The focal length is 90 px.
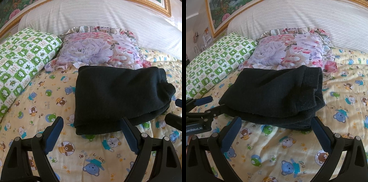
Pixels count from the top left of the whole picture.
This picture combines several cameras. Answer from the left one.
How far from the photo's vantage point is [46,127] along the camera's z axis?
0.529 feet

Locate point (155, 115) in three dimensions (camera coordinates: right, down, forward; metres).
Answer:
(0.132, 0.049, 0.136)

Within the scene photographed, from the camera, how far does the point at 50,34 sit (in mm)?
358

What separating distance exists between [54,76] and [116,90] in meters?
0.230

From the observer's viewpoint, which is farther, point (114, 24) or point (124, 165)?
point (114, 24)

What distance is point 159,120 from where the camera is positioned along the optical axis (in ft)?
0.535

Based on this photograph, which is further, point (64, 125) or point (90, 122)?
point (64, 125)

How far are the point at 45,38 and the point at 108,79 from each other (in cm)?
38.7

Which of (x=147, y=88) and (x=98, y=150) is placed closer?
(x=98, y=150)

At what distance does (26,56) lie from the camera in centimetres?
26.4

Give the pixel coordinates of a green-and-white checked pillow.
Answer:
[12, 67]

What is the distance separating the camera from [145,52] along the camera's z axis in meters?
0.393

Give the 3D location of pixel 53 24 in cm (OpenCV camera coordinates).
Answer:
(-22.1, -39.9, 36.5)

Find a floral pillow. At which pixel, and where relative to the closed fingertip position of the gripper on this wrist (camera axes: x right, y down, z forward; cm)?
(97, 49), offset (2.5, -20.6, 18.8)

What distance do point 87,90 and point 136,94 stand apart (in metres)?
0.096

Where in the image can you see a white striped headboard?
(107, 17)

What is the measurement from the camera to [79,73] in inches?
8.03

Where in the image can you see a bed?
(32, 122)

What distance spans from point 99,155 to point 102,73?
0.169m

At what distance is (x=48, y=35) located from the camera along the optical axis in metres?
0.345

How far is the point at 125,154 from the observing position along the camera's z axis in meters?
0.118
